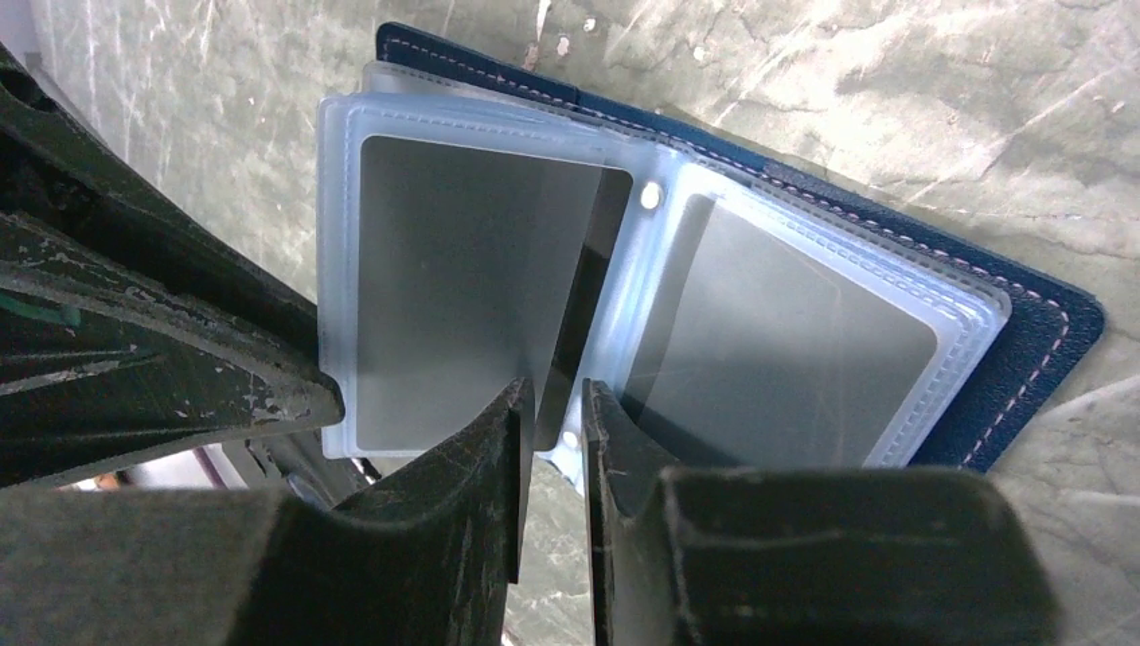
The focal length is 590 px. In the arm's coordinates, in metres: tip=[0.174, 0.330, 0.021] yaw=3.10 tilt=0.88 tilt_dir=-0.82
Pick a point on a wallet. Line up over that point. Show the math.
Wallet: pixel (563, 242)
Where the gripper would land: (561, 392)
Offset right in the image ≈ 0.006 m
Offset up in the image ≈ 0.040 m
Image right, in the arm's axes = (cos(yaw), sin(yaw)) = (cos(3.10), sin(3.10)) = (-0.999, 0.042)
Image up, in the arm's axes = (-sin(yaw), cos(yaw)) = (-0.042, -0.999)
Move = offset right × image right + offset up × image up = 0.006 × (-0.999, 0.042) + 0.040 × (-0.042, -0.999) = (-0.008, -0.040) m
New position = tip + move = (0.174, 0.330) + (-0.008, -0.040) = (0.166, 0.290) m
Length of the move = √((-0.008)² + (-0.040)²) = 0.041 m
Lined up already (within 0.02 m)? 0.041 ≥ 0.02, so no
